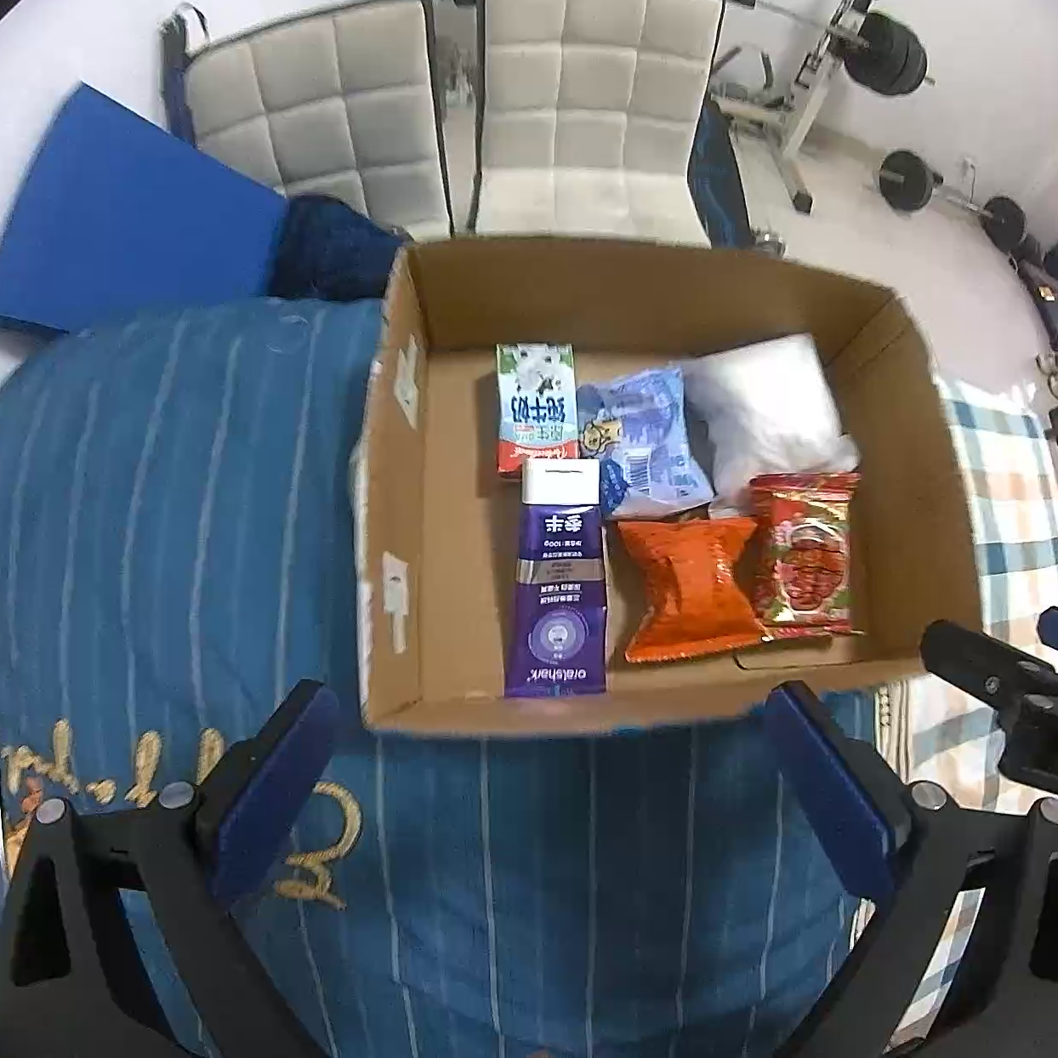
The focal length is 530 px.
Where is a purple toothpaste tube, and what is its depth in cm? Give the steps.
Location: (556, 656)
Edges: (516, 577), (604, 578)
Apparent size = sqrt((604 - 516)^2 + (578 - 577)^2) = 88 px
Physical size: about 5.2 cm
Depth = focal length * physical size / apparent size = 530 * 5.2 / 88 = 31.3 cm
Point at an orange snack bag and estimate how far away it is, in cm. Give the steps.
Location: (698, 606)
Edges: (687, 521), (695, 656)
Apparent size = sqrt((695 - 687)^2 + (656 - 521)^2) = 135 px
Physical size: about 8.0 cm
Depth = focal length * physical size / apparent size = 530 * 8.0 / 135 = 31.4 cm
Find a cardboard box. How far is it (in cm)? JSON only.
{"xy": [434, 503], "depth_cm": 33.4}
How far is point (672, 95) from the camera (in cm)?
67.3
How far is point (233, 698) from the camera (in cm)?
28.9
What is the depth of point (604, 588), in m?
0.307
